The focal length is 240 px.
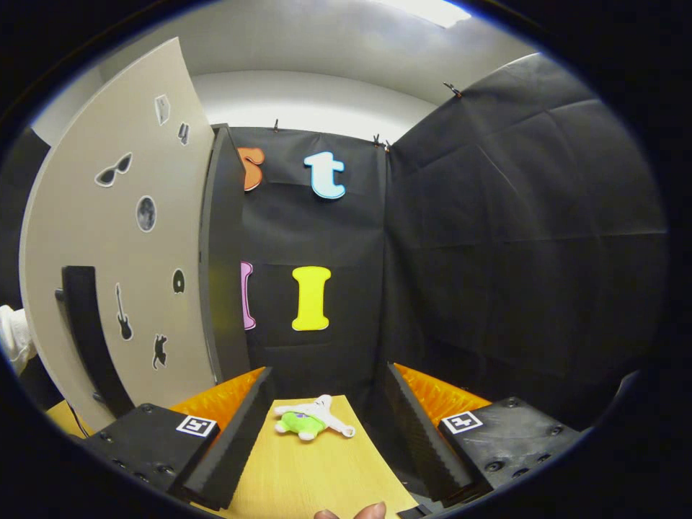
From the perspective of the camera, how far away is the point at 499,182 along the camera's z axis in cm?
25.5

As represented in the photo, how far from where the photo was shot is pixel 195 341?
6.08 inches

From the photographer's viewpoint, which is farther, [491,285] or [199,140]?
[491,285]

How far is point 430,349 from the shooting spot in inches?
14.90

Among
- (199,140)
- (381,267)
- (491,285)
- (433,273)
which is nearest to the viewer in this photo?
(199,140)

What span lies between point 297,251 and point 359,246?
143mm

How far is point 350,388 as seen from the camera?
496 millimetres

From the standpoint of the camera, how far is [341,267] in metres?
0.501

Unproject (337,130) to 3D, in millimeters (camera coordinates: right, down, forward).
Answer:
(-15, -422, 571)

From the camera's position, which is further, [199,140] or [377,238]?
[377,238]

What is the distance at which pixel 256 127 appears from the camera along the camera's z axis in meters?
0.452

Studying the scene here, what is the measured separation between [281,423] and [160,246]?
0.977ft

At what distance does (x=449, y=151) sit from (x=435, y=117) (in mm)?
108

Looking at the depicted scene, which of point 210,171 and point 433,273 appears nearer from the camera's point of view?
point 210,171

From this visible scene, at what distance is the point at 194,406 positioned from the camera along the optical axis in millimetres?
69

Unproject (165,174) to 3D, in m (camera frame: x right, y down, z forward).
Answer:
(-0.121, -0.068, 0.112)

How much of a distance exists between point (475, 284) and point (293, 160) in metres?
0.462

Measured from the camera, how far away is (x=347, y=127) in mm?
602

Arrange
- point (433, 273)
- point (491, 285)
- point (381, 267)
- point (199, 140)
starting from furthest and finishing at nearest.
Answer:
point (381, 267), point (433, 273), point (491, 285), point (199, 140)

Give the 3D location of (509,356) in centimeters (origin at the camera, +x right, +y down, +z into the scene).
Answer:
(22.0, 14.1, 22.4)

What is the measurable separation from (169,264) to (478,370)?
39.7 cm

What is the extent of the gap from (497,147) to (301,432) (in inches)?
20.32

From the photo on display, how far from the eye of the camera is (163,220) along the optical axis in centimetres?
11.8
